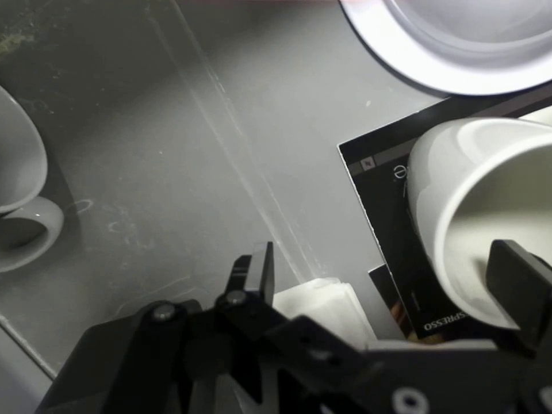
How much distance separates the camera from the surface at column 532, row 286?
123mm
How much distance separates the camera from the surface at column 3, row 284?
286mm
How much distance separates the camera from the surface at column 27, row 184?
224mm
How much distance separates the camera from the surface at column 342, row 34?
202mm
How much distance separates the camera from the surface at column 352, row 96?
213mm
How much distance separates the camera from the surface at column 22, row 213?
229mm
